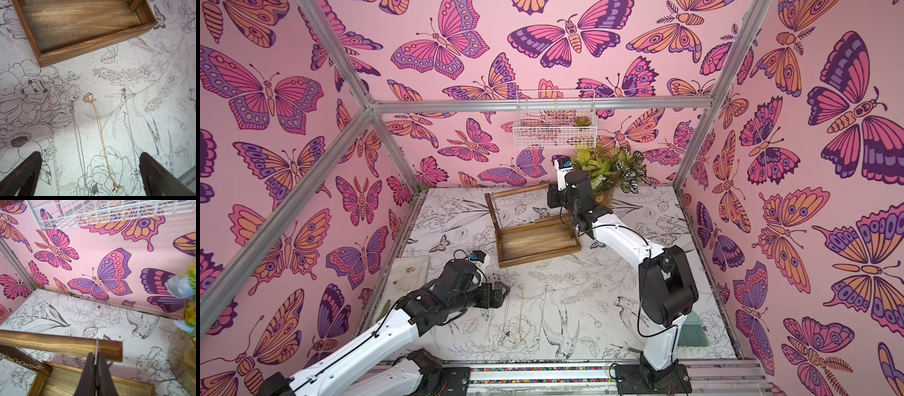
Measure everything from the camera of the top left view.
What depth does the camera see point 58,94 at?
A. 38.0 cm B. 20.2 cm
B
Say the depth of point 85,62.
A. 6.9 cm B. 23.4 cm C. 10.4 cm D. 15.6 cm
B
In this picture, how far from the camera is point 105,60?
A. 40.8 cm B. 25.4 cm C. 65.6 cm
B
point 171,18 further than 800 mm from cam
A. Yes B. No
B
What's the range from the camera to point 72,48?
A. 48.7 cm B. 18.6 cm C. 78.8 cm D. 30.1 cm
B
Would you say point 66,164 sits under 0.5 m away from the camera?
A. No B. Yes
B
